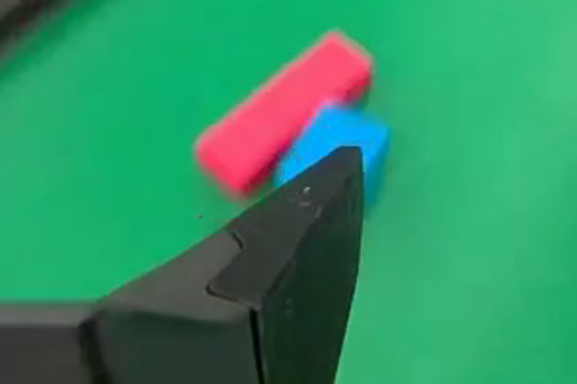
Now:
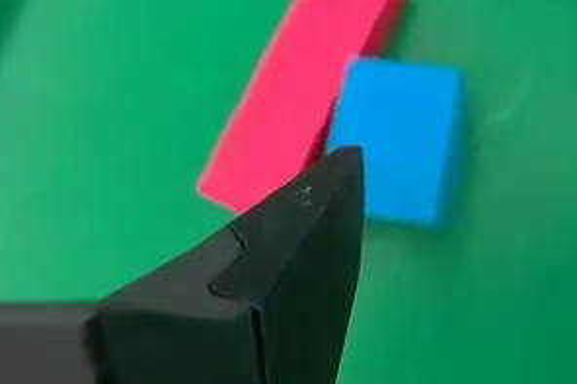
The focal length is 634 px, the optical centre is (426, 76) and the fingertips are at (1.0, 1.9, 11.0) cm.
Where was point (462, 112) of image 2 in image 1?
[386, 155]
